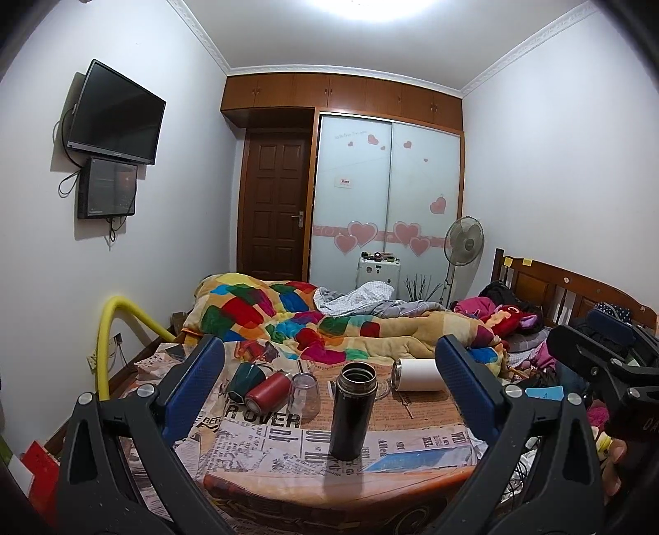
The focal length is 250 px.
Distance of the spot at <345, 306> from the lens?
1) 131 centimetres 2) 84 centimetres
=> 1) 131 centimetres
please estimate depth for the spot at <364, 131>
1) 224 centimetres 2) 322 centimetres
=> 1) 224 centimetres
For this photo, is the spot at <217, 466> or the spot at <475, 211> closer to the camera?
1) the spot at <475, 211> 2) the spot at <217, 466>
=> 2) the spot at <217, 466>
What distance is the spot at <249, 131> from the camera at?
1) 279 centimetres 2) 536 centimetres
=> 1) 279 centimetres
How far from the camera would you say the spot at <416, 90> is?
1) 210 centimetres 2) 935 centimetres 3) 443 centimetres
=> 1) 210 centimetres
